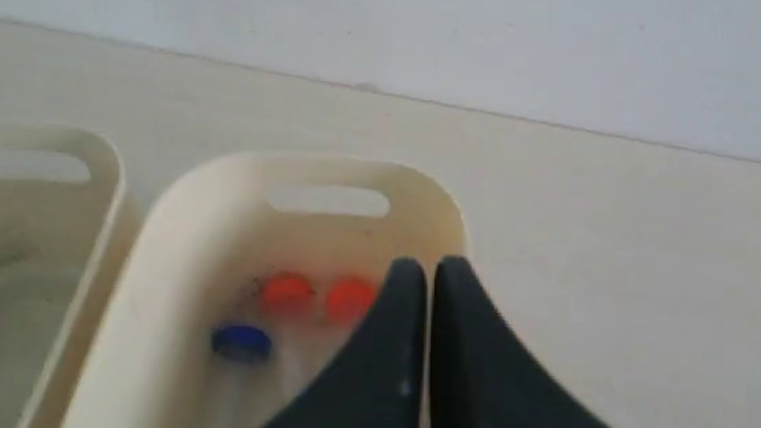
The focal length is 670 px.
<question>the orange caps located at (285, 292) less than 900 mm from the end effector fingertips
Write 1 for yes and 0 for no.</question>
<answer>1</answer>
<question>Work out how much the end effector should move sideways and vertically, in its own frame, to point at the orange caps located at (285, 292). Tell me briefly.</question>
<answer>It's 103 mm to the left and 207 mm down.</answer>
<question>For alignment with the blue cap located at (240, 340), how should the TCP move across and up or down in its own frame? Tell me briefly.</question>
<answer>It's 126 mm to the left and 218 mm down.</answer>
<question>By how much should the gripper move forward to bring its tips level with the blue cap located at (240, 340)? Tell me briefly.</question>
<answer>The blue cap located at (240, 340): 273 mm.</answer>
